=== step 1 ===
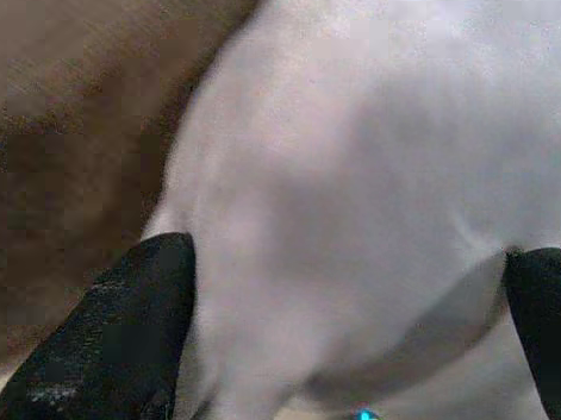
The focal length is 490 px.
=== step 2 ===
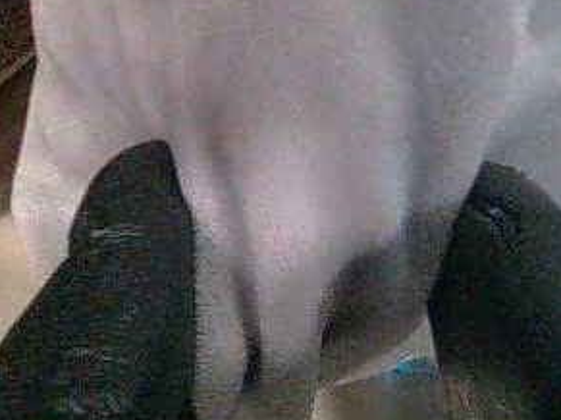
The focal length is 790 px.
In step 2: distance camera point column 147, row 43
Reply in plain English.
Point column 147, row 43 sits about 85 millimeters away.
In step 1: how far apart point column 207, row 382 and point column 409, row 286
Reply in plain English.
~43 millimeters
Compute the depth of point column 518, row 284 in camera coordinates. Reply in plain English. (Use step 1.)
Approximately 90 millimeters.
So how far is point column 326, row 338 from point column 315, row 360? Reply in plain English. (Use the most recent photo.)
I get 4 millimeters.
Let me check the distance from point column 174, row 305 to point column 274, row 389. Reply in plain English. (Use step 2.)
The distance is about 21 millimeters.
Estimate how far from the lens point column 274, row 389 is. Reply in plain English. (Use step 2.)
It's 86 millimeters away.
